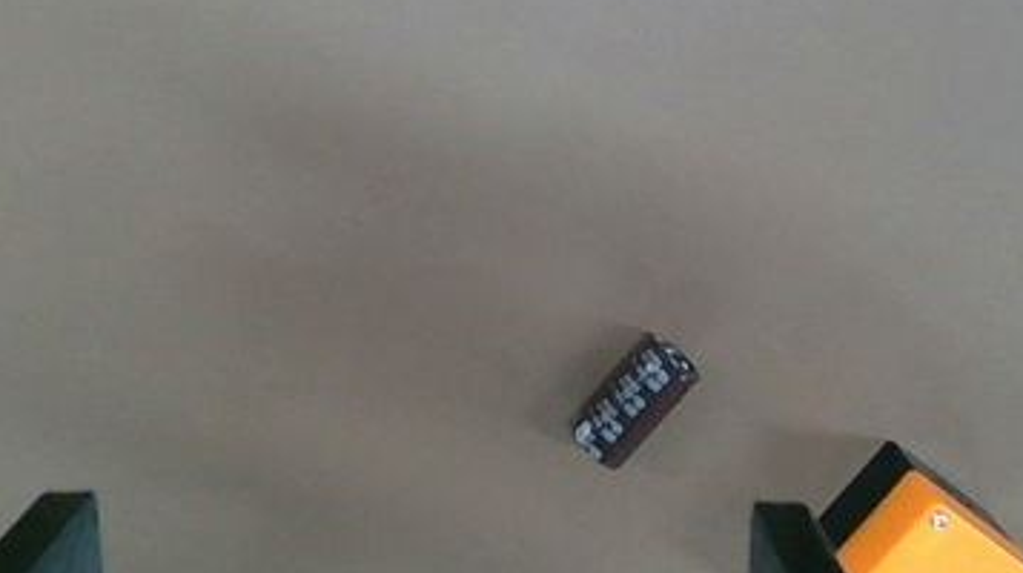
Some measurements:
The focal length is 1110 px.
* **width of the small black block:** 0.03 meters.
* **the small black block estimated length:** 0.07 meters.
